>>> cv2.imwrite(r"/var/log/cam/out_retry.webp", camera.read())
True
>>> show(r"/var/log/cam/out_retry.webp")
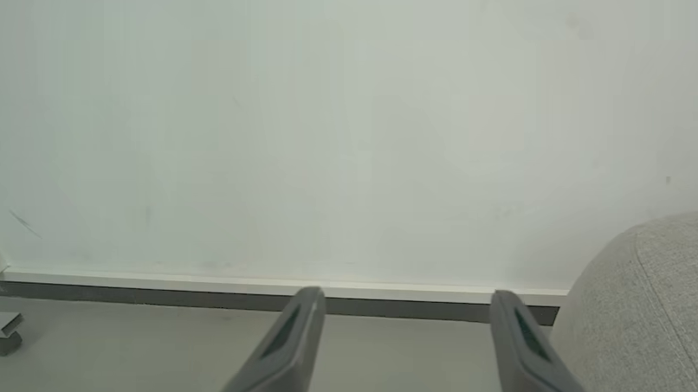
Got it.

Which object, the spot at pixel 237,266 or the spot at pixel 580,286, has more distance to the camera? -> Probably the spot at pixel 237,266.
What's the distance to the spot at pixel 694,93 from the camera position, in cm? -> 44.4cm or so.
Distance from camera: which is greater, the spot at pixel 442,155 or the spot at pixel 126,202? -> The spot at pixel 126,202 lies farther out.
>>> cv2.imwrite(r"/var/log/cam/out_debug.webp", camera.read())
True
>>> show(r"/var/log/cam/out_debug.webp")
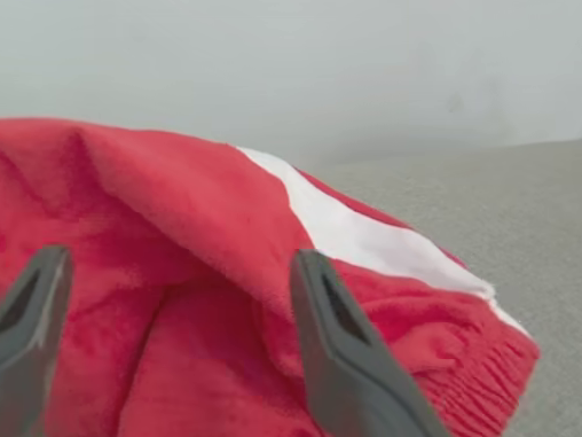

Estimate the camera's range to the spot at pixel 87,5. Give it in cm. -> It's roughly 43.1cm from the lens.
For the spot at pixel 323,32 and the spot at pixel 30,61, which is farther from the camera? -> The spot at pixel 323,32.
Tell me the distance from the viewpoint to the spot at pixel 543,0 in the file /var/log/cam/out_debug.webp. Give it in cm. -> That's 74.9cm.
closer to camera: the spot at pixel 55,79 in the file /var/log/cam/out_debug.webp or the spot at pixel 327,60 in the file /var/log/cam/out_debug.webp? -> Pretty sure it's the spot at pixel 55,79 in the file /var/log/cam/out_debug.webp.
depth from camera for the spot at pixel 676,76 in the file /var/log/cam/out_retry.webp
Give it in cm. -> The spot at pixel 676,76 in the file /var/log/cam/out_retry.webp sits about 44.4cm away.
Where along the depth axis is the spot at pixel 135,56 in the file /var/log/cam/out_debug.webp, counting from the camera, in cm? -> Roughly 48.2cm from the viewpoint.
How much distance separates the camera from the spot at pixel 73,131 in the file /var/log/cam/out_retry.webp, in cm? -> Depth: 70.1cm.
